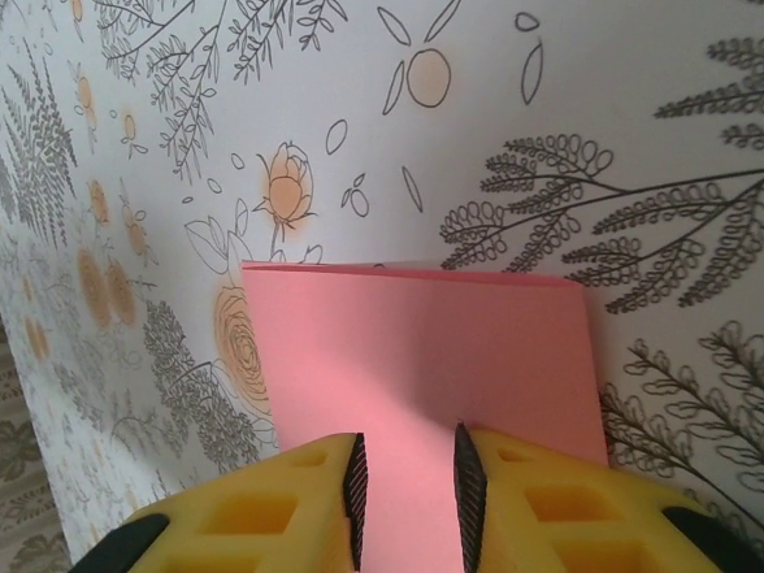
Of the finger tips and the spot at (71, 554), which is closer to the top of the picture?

the finger tips

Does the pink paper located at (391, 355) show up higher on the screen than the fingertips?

yes

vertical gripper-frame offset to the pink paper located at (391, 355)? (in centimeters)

1.2 cm up

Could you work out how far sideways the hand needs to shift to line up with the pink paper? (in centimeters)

0.4 cm left

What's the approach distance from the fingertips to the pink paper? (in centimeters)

1.4 cm

